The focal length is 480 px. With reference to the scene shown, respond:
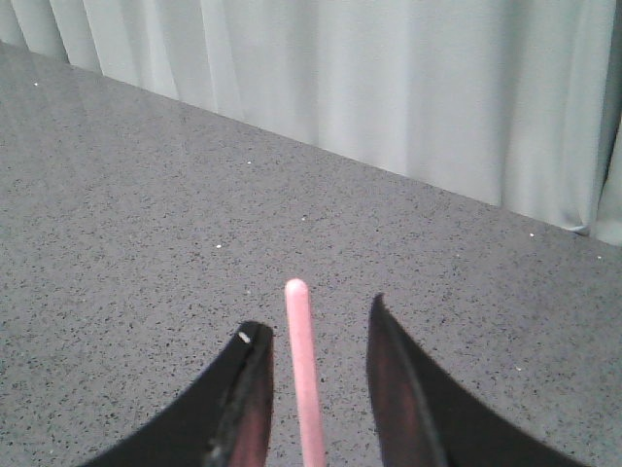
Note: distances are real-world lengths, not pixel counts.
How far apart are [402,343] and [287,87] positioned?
572mm

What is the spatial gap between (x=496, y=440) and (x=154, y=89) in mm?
839

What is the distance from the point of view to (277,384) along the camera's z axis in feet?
1.184

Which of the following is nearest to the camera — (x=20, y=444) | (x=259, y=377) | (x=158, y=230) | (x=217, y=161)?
(x=259, y=377)

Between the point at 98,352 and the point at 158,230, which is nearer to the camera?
the point at 98,352

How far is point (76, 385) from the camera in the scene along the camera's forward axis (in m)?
0.364

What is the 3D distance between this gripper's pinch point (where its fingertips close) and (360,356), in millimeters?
277

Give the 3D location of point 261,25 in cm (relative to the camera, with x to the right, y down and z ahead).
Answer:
(-5.7, -24.2, 59.5)

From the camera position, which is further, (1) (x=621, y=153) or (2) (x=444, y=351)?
(1) (x=621, y=153)

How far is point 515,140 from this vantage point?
507mm

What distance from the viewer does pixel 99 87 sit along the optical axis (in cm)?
83.5

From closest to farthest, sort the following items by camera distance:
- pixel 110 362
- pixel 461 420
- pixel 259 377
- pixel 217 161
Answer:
1. pixel 461 420
2. pixel 259 377
3. pixel 110 362
4. pixel 217 161

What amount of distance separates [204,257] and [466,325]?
0.828 feet

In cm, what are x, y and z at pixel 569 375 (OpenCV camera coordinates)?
(19.7, 11.5, 36.5)

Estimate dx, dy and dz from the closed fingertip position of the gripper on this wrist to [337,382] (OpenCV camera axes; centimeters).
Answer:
(1.9, 8.9, 24.6)

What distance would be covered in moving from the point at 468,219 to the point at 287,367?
0.267 m

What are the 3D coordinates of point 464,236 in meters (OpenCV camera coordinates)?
(0.161, 0.015, 0.496)

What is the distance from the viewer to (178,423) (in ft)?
0.236

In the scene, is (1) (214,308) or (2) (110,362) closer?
(2) (110,362)

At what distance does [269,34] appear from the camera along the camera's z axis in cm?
59.6

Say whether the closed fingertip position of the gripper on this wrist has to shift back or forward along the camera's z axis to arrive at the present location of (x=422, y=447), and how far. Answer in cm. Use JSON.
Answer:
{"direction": "back", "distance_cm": 4.9}

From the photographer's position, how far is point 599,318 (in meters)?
0.409

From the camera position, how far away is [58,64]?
0.930 meters

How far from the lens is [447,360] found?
37.7 cm

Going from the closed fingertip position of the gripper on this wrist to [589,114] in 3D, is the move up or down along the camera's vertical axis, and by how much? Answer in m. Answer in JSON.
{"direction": "up", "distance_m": 0.126}

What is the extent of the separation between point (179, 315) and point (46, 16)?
78.2 cm

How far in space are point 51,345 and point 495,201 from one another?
461 millimetres
